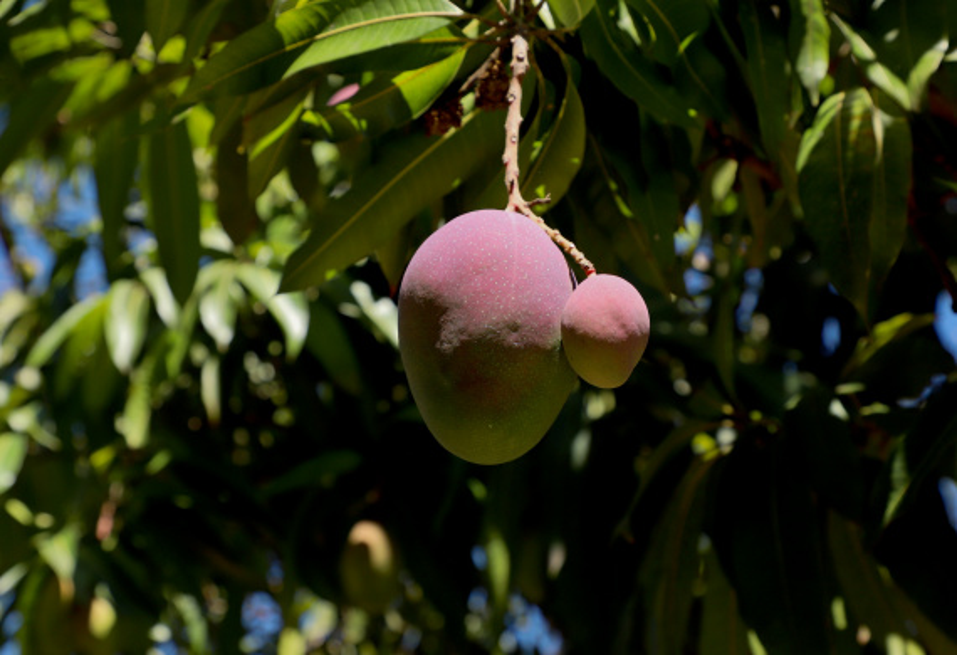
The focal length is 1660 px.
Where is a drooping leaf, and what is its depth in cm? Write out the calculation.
Pixel: (845, 188)
Endpoints: (843, 93), (862, 316)
Span in pixels = √((862 - 843)² + (316 - 93)²) = 224 px
True span ≈ 12.3 cm
Depth = focal length × true span / span in pixels = 1660 × 12.3 / 224 = 91.2 cm
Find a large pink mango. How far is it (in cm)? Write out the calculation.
Pixel: (486, 335)
Endpoints: (486, 210), (489, 462)
Span in pixels = √((489 - 486)² + (462 - 210)²) = 252 px
True span ≈ 10.7 cm
Depth = focal length × true span / span in pixels = 1660 × 10.7 / 252 = 70.5 cm
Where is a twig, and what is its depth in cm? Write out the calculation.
Pixel: (514, 155)
Endpoints: (512, 37), (586, 276)
Span in pixels = √((586 - 512)² + (276 - 37)²) = 250 px
True span ≈ 11.2 cm
Depth = focal length × true span / span in pixels = 1660 × 11.2 / 250 = 74.4 cm
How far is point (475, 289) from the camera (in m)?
0.700
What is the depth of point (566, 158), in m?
0.913
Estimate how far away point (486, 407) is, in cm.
69.5
